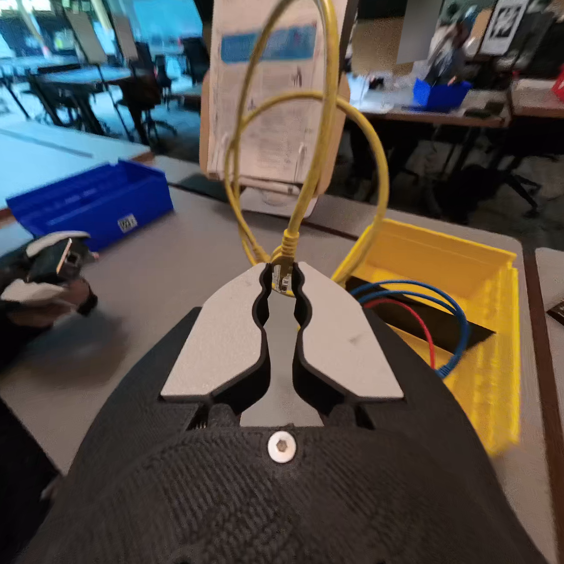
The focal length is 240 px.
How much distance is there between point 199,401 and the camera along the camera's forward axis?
0.063 m

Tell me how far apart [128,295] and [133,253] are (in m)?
0.135

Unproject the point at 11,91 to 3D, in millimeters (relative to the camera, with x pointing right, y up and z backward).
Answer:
(-4341, 3051, -3790)

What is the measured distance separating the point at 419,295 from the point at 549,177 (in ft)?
10.309

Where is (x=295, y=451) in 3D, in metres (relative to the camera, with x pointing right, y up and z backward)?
(0.003, -0.036, -0.050)

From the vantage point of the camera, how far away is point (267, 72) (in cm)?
48.1

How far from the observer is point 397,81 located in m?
1.795

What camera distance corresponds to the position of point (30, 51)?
396.2 cm

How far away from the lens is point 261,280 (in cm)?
11.2

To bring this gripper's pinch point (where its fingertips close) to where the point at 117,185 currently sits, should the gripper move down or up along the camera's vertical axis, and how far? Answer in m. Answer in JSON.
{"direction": "up", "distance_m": 0.278}

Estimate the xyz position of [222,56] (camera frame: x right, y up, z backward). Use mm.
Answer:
(-128, 483, -506)

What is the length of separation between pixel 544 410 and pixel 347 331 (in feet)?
1.361

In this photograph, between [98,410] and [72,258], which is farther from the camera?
[98,410]

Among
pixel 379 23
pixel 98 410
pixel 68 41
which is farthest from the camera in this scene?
pixel 68 41

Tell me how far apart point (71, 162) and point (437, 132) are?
1781mm

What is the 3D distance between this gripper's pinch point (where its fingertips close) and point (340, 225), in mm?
494

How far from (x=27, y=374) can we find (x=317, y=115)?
2.180ft

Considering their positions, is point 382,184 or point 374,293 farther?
point 374,293

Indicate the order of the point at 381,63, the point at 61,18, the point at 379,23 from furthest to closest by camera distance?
the point at 61,18
the point at 381,63
the point at 379,23

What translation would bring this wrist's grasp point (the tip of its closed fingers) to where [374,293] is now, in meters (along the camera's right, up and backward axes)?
(0.137, -0.025, -0.207)

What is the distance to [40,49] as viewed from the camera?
3.954 m

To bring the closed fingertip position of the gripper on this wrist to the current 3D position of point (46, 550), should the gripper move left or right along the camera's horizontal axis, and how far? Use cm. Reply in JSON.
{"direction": "left", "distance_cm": 4.0}

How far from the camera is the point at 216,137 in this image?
1.837 ft

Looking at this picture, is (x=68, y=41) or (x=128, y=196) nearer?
(x=128, y=196)

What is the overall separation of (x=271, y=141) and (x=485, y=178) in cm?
181.1

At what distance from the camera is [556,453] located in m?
0.276

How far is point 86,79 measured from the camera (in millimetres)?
2470
